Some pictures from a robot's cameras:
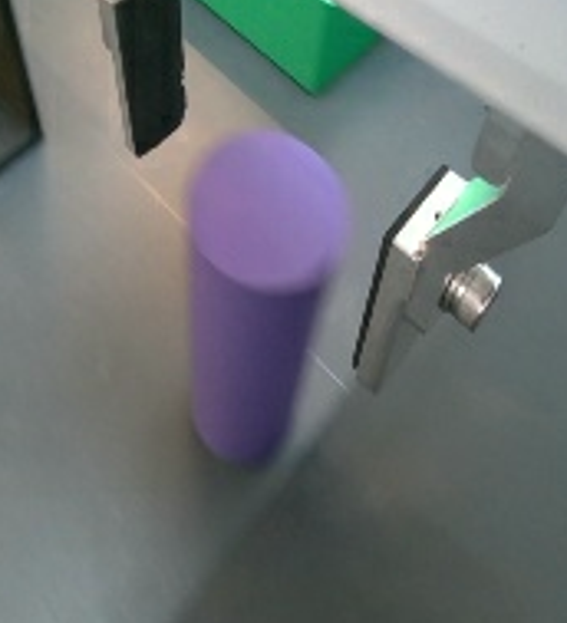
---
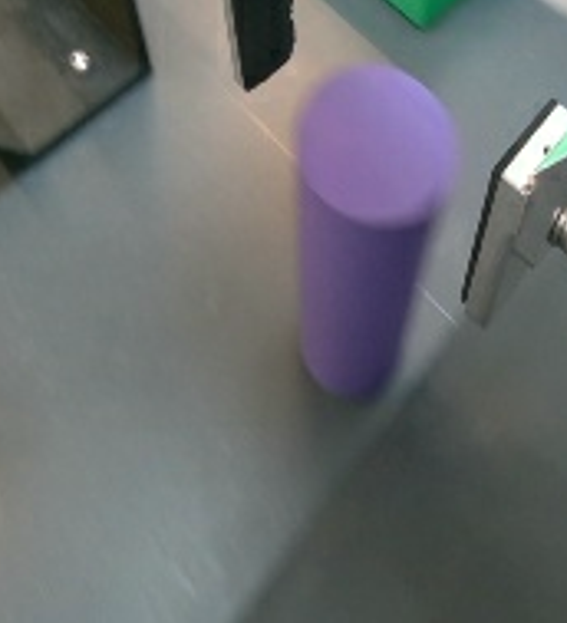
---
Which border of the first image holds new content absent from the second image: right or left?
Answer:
Right
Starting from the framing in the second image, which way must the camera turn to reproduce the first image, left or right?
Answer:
Right
